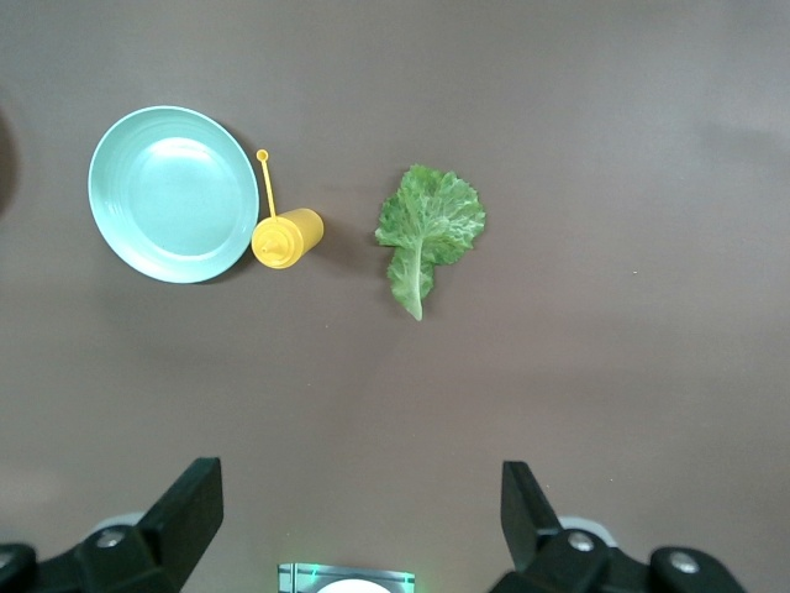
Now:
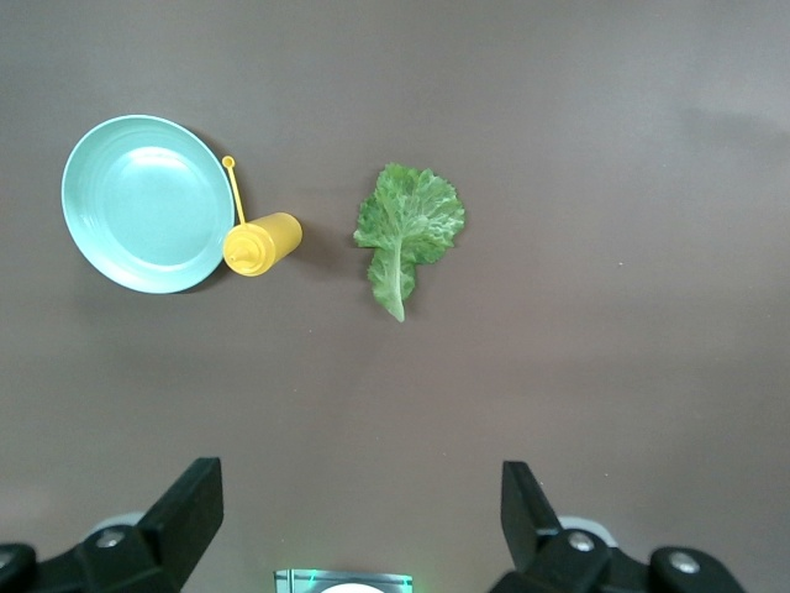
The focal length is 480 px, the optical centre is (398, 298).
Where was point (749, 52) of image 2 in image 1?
[769, 71]
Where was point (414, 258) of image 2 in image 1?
[433, 259]
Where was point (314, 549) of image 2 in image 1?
[318, 543]
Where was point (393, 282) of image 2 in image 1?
[412, 281]
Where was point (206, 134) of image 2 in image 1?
[234, 127]
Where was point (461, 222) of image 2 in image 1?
[481, 225]
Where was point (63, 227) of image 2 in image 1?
[88, 213]
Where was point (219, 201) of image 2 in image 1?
[243, 195]
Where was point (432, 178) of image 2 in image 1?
[455, 181]
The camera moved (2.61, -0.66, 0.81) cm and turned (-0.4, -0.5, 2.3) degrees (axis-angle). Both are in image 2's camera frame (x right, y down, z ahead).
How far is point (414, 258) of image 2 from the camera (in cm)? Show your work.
Match in image 1: (433, 259)
Lens distortion: small
With the camera's turn undone = (433, 259) rotated by (0.4, 0.5, -2.3) degrees = (436, 254)
Shift in x = 436 - 414 = 22 px
Pixels from centre = 436 - 398 = 38 px
Depth = (focal length * move right - pixels from centre * move ahead) / shift = (480 * 2.61 - 38 * 0.81) / 22 = (1252.8 - 30.78) / 22 = 1222.02 / 22 = 55.5 cm
